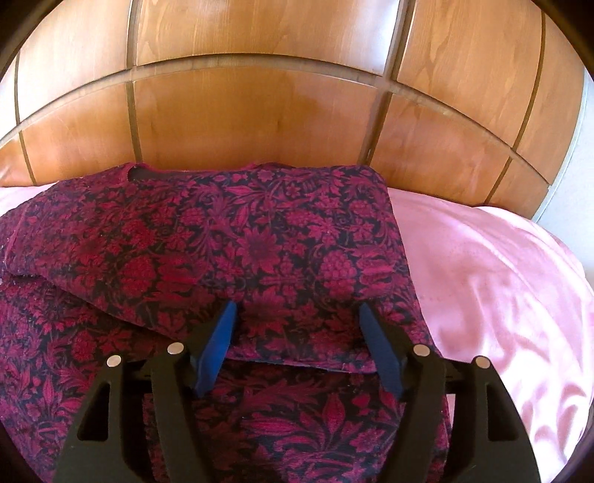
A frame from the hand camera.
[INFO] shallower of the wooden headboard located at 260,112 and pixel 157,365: pixel 157,365
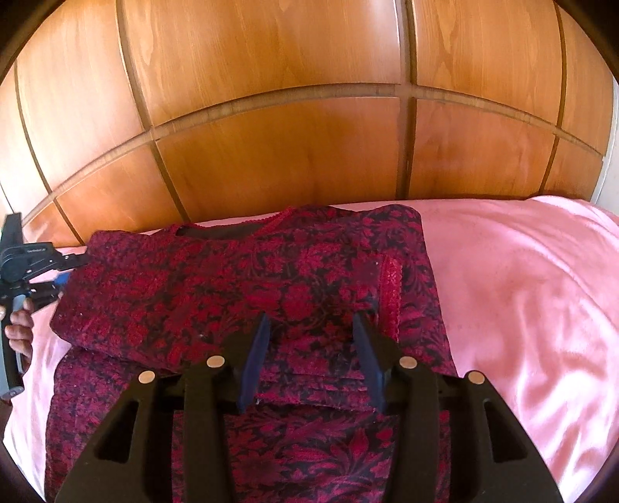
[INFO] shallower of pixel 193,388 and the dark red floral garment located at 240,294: pixel 193,388
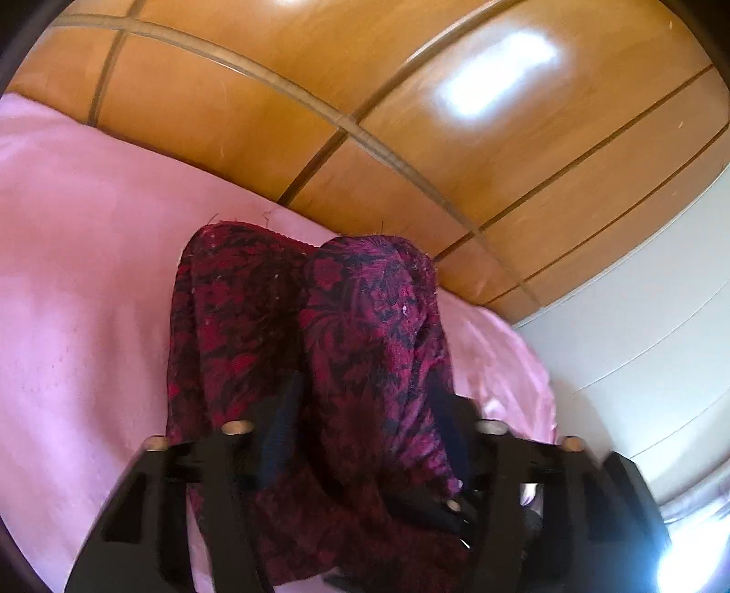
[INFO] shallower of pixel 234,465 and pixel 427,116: pixel 234,465
